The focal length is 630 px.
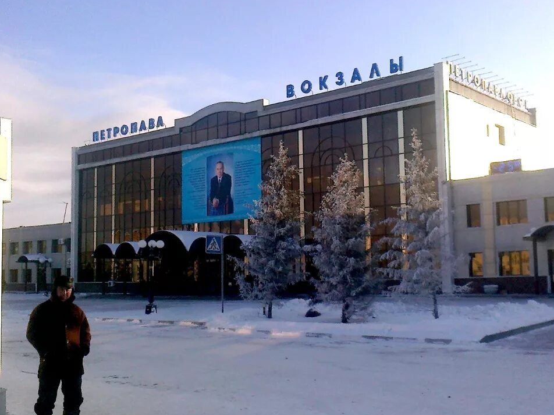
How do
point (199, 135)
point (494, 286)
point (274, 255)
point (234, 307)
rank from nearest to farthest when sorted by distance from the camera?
point (274, 255)
point (234, 307)
point (494, 286)
point (199, 135)

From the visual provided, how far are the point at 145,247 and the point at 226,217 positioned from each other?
61.4 ft

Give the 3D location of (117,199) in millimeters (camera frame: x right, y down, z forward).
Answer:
(-16601, -787, 66877)

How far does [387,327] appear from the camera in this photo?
1864cm

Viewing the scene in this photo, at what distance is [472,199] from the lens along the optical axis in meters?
42.5

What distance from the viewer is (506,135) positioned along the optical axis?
52.2 m

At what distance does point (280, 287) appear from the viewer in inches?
1017

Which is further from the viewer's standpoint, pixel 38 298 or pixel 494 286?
pixel 38 298

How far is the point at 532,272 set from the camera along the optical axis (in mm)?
39590

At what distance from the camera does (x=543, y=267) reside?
39.1 metres

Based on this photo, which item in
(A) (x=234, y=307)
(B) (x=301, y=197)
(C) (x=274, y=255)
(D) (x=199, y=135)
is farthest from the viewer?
(D) (x=199, y=135)

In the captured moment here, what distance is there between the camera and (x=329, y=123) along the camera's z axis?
50.5 metres

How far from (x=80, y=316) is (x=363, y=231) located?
1575 centimetres

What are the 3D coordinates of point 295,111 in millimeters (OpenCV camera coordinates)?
(1580, -7973, 52654)

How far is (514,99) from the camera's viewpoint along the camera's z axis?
177ft

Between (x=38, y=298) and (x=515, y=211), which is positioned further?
(x=38, y=298)

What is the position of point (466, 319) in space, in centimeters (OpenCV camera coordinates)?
(614, 364, 2026)

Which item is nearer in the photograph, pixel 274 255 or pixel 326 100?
pixel 274 255

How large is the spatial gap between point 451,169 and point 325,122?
37.4ft

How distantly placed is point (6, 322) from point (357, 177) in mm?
16318

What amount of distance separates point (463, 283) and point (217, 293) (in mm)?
22901

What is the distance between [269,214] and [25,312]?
1560cm

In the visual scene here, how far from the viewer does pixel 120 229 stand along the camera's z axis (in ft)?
216
